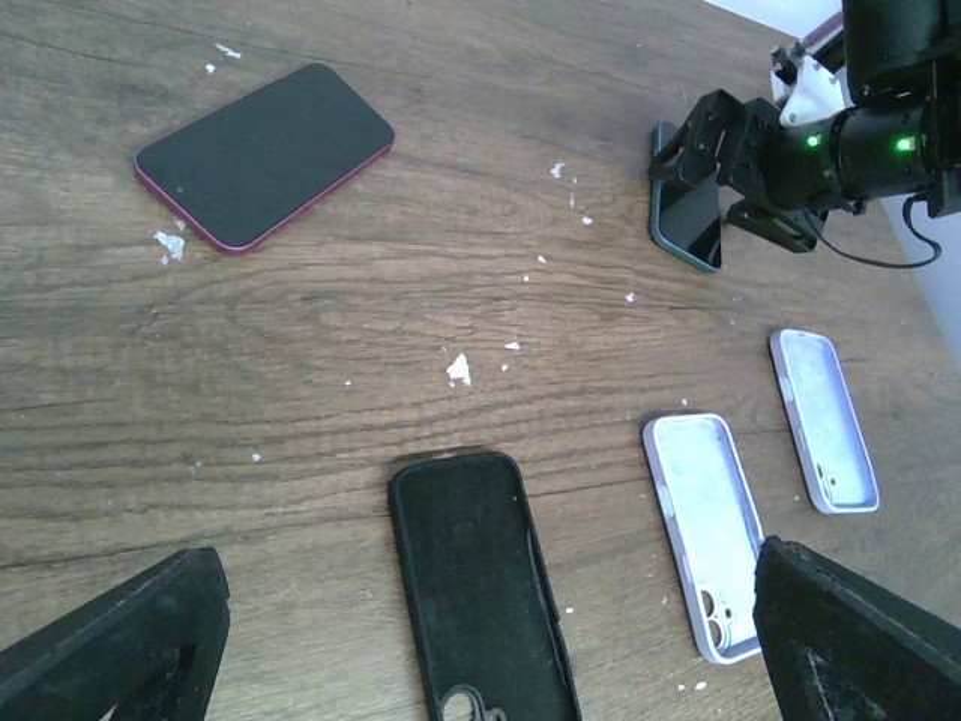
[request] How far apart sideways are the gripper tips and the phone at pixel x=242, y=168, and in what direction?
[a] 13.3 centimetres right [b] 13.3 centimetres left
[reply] b
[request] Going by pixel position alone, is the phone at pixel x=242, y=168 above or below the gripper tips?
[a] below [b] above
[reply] b
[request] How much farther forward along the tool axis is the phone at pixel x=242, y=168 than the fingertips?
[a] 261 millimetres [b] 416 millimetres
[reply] a
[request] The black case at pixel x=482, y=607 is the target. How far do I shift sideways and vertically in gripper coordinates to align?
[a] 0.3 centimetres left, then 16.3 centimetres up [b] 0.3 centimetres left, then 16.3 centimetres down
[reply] b
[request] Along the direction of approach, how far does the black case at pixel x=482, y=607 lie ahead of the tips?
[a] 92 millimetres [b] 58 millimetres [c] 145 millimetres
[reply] c
